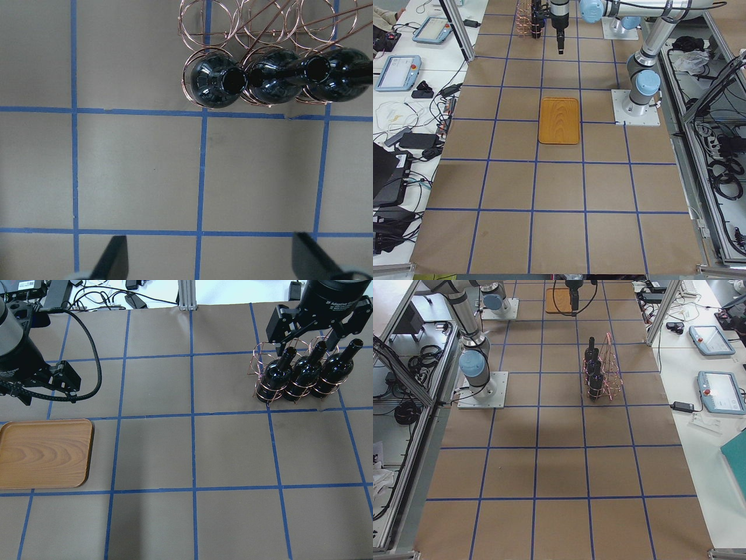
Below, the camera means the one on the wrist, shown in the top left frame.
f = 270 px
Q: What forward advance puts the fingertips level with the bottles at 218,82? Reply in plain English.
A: For the fingertips to be even with the bottles at 218,82, the arm must advance 116 millimeters.
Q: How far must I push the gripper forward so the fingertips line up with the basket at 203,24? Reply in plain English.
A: The gripper's remaining advance to be level with the basket at 203,24 is 352 millimeters.
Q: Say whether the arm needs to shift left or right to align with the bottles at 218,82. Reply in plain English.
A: From the hand's current position, the bottles at 218,82 is to the right.
